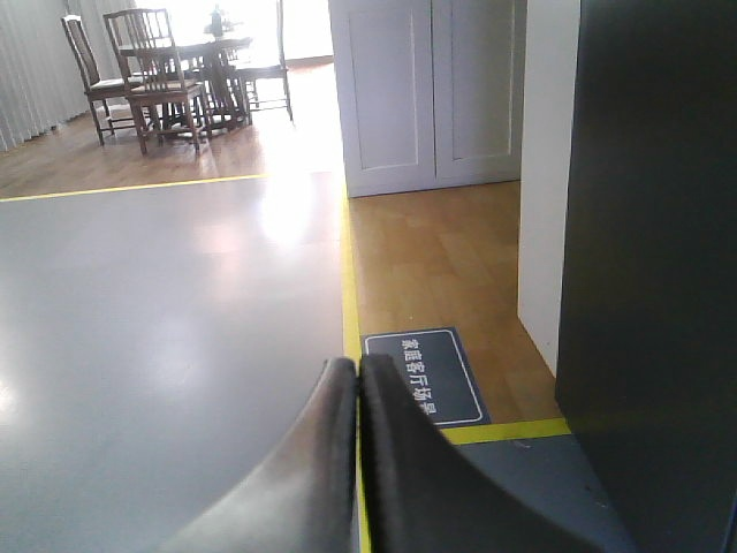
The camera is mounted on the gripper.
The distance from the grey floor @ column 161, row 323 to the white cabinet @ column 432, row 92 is 6 ft.
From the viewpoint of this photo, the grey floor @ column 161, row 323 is 7 ft away.
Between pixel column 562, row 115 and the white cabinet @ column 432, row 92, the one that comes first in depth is pixel column 562, row 115.
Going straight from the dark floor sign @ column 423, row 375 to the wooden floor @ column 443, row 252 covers 3 ft.
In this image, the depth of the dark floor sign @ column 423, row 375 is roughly 5 ft.
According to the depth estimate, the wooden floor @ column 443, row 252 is 8 ft from the camera.
